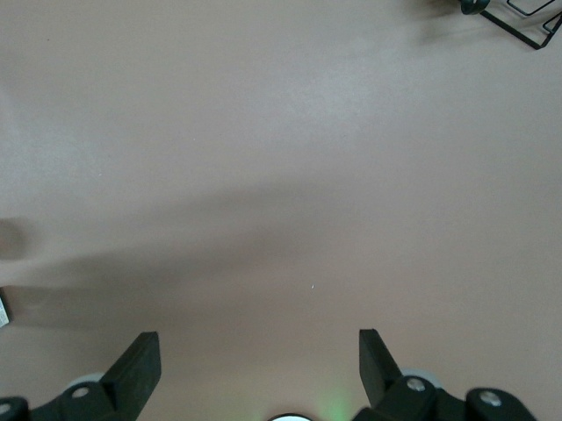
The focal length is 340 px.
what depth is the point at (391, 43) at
54.5 centimetres
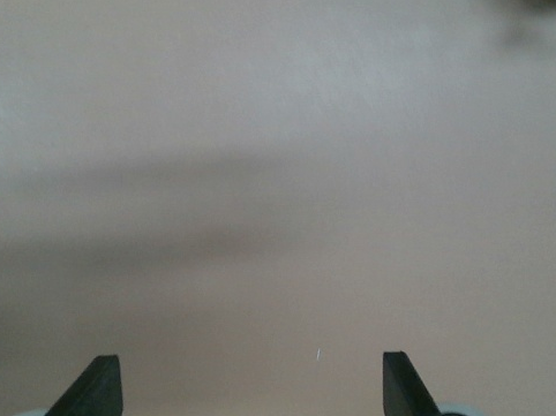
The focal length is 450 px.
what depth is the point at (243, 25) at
51.8 centimetres
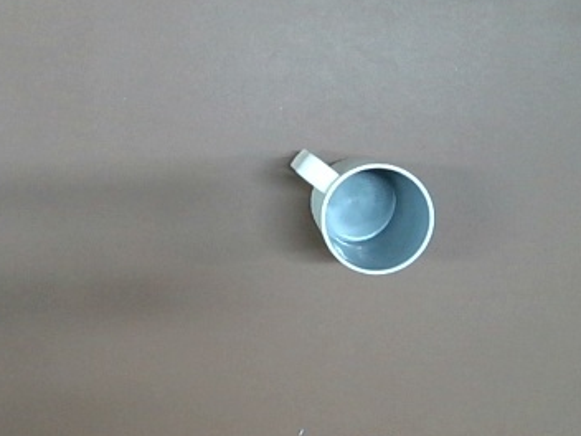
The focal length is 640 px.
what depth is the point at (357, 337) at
58.8 centimetres
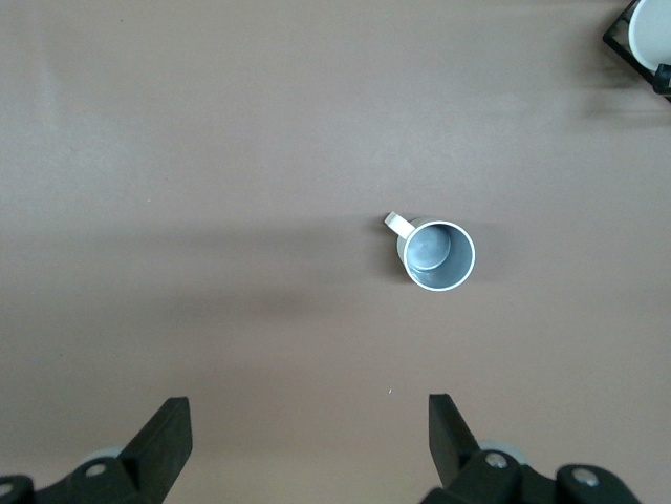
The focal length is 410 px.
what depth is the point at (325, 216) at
55.6 centimetres
